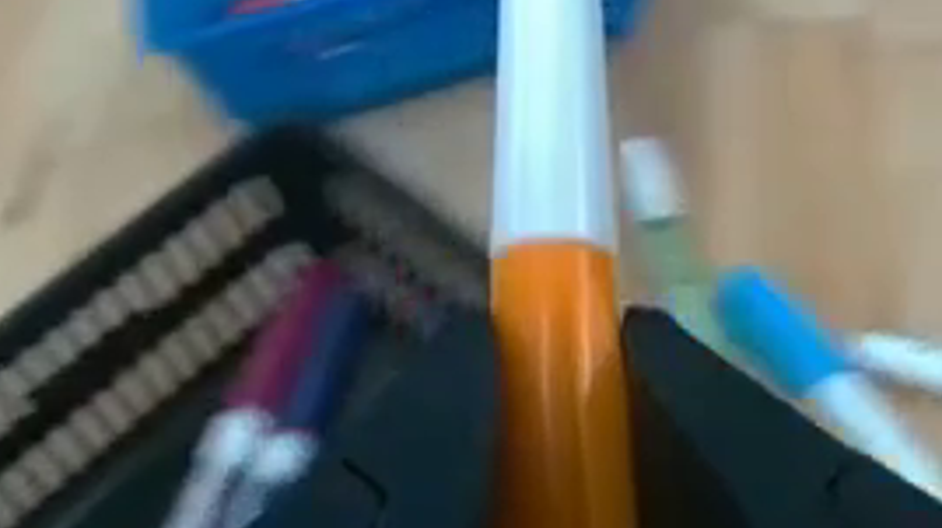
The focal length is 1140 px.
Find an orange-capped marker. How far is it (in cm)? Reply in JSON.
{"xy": [565, 459], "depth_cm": 9.3}
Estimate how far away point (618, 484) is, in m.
0.093
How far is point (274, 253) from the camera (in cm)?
29.3
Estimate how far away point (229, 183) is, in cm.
27.6
